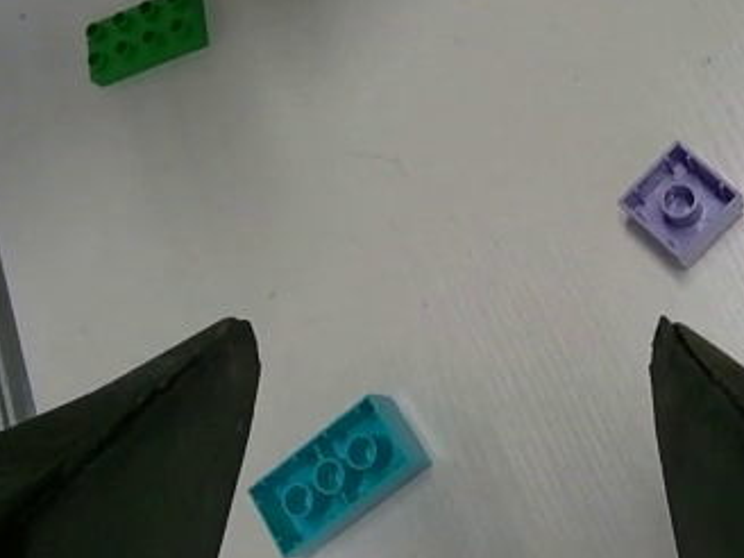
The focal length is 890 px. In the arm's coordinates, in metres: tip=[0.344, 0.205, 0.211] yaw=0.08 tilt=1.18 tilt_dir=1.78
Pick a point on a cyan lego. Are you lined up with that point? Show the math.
Cyan lego: pixel (366, 457)
Where the gripper would land if lowered straight down: (627, 424)
Offset right in the picture: about -0.101 m
Offset up in the picture: about -0.012 m
Picture right, in the arm's axes = (cos(yaw), sin(yaw)) = (cos(0.08), sin(0.08)) = (0.997, 0.080)
Picture up, in the arm's axes = (-sin(yaw), cos(yaw)) = (-0.080, 0.997)
Move = offset right * picture right + offset up * picture up = -0.101 * (0.997, 0.080) + (-0.012) * (-0.080, 0.997) = (-0.100, -0.020) m
Goal = tip + move = (0.344, 0.205) + (-0.100, -0.020) = (0.244, 0.185) m
Distance to move = sqrt((-0.100)^2 + (-0.020)^2) = 0.102 m
Lined up (within 0.02 m)? 0.102 >= 0.02, so no
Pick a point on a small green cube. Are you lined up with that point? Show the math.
Small green cube: pixel (164, 28)
Where the gripper would land if lowered straight down: (627, 424)
Offset right in the picture: about -0.217 m
Offset up in the picture: about 0.191 m
Picture right, in the arm's axes = (cos(yaw), sin(yaw)) = (cos(0.08), sin(0.08)) = (0.997, 0.080)
Picture up, in the arm's axes = (-sin(yaw), cos(yaw)) = (-0.080, 0.997)
Move = offset right * picture right + offset up * picture up = -0.217 * (0.997, 0.080) + 0.191 * (-0.080, 0.997) = (-0.232, 0.173) m
Goal = tip + move = (0.344, 0.205) + (-0.232, 0.173) = (0.112, 0.378) m
Distance to move = sqrt((-0.232)^2 + 0.173^2) = 0.289 m
Lined up (within 0.02 m)? 0.289 >= 0.02, so no
